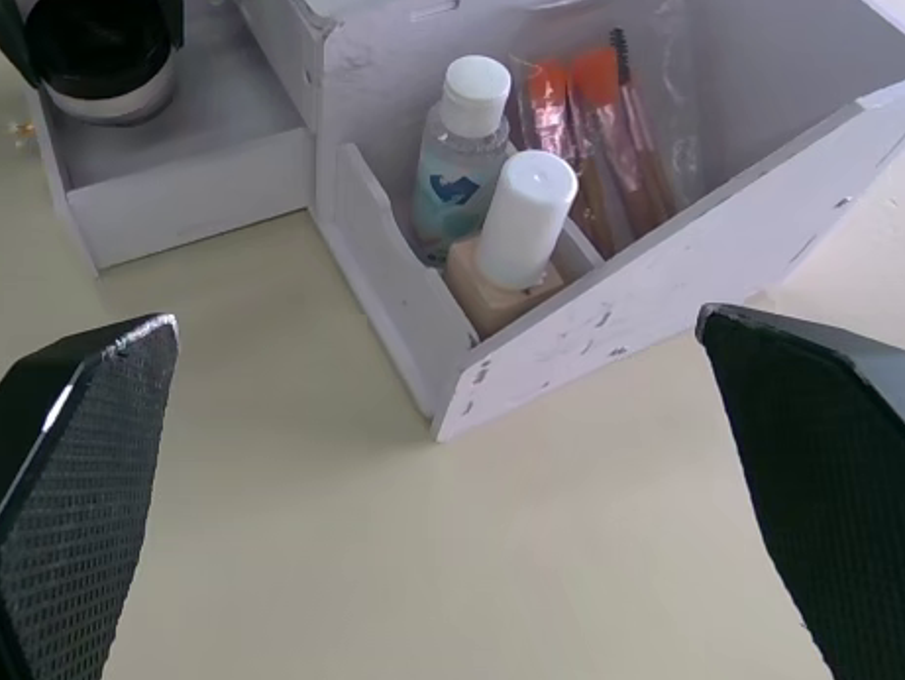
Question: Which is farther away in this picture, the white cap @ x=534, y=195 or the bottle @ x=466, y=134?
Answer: the bottle

